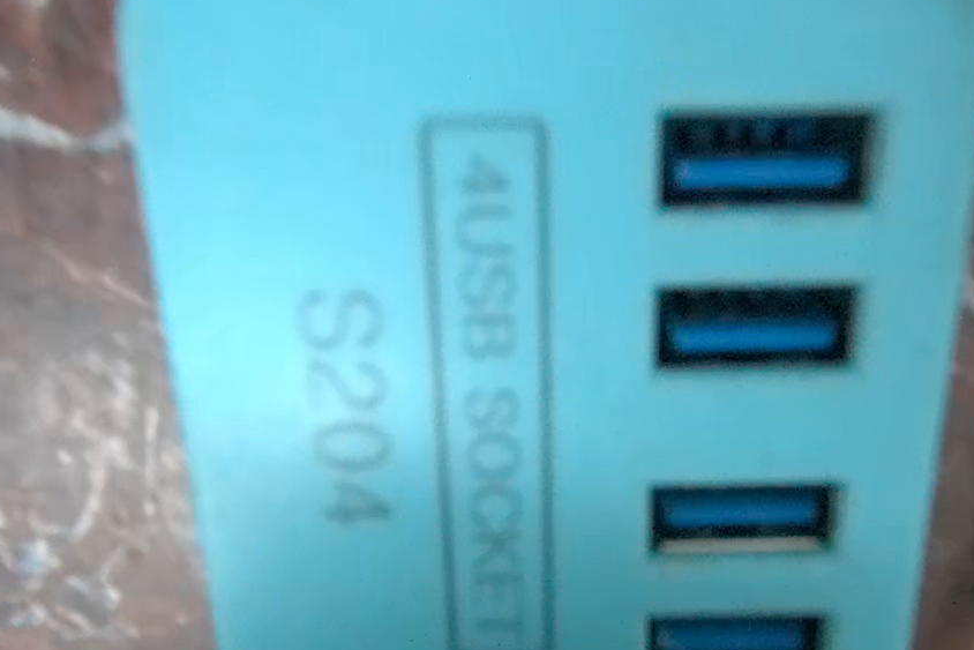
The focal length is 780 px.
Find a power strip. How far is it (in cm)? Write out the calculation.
Pixel: (638, 512)
Endpoints: (192, 462), (934, 462)
Span in the image = 934 - 192 = 742 px
True span ≈ 4.9 cm
Depth = focal length · true span / span in the image = 780 · 4.9 / 742 = 5.2 cm
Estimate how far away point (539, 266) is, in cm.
4.7
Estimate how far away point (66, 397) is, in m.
0.081
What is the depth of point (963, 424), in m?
0.083
